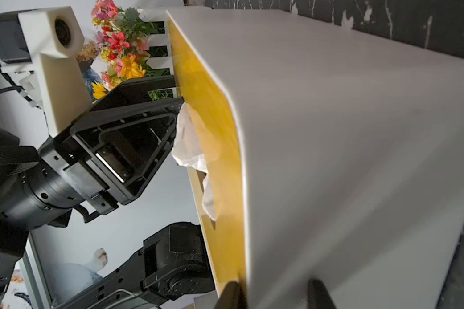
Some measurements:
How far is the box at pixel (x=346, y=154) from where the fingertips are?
about 4.9 centimeters

